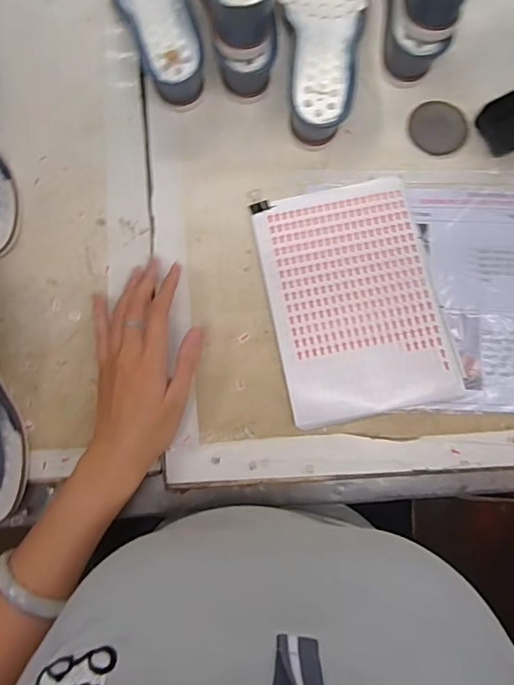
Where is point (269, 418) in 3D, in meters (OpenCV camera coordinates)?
(0.010, 0.067, 0.448)

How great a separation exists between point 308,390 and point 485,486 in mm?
185

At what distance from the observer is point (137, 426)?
0.39 meters

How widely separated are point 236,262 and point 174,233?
6.7cm

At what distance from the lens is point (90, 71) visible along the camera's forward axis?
0.46 m

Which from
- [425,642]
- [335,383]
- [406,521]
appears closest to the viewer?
[425,642]

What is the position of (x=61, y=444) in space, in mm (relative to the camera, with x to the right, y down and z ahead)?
(-186, 95, 456)

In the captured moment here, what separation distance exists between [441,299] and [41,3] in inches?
20.30

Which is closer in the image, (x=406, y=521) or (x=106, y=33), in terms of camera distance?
(x=106, y=33)

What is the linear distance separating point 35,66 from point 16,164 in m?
0.11

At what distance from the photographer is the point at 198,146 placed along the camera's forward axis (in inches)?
18.10

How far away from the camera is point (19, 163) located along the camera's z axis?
45.5cm

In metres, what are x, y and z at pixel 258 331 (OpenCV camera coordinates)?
(0.000, -0.012, 0.453)

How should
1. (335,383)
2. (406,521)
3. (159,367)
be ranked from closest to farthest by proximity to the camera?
(159,367) → (335,383) → (406,521)

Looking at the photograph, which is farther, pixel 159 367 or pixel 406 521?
pixel 406 521

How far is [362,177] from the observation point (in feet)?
1.52

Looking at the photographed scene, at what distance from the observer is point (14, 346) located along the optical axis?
45.2 centimetres

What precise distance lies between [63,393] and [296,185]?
302mm

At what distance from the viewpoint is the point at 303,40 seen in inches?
16.77

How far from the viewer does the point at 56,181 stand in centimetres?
46.0

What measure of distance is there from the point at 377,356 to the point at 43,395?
316 mm

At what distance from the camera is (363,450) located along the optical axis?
44.7cm

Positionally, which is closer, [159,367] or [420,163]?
[159,367]
